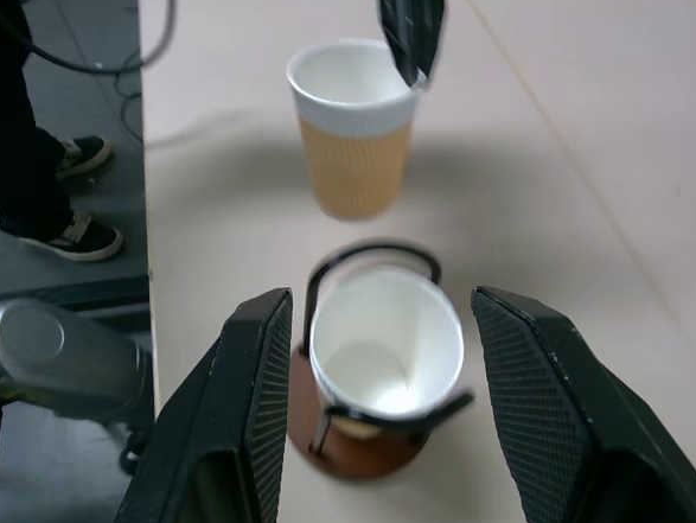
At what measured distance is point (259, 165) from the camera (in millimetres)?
408

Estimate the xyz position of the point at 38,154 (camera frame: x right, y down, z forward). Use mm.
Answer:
(-668, -231, 984)

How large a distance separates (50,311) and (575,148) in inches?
21.24

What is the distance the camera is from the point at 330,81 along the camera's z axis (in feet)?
0.901

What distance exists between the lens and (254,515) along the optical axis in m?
0.065

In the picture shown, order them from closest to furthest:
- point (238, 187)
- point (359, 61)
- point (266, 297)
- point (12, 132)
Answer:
point (266, 297) < point (359, 61) < point (238, 187) < point (12, 132)

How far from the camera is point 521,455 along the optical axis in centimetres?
8.1

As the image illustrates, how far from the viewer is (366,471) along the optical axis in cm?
29.3

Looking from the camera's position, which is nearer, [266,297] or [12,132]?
[266,297]

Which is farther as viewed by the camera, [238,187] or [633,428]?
[238,187]

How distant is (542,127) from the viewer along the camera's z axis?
480 mm

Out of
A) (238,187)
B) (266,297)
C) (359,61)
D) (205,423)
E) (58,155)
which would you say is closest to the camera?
(205,423)

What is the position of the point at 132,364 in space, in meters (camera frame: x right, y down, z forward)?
(-0.239, 0.114, 0.513)

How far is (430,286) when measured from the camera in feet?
0.798

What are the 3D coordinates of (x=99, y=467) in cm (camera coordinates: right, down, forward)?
(-51.1, 42.4, 94.9)

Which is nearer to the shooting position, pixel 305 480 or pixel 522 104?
pixel 305 480

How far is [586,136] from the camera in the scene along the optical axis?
1.580 ft

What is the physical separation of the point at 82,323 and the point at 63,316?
0.023m

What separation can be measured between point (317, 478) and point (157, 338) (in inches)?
5.59

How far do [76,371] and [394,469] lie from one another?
33.3 centimetres

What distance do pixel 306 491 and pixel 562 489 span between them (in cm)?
25.1

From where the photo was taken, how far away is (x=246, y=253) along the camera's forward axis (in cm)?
36.3

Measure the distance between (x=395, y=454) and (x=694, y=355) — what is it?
253mm
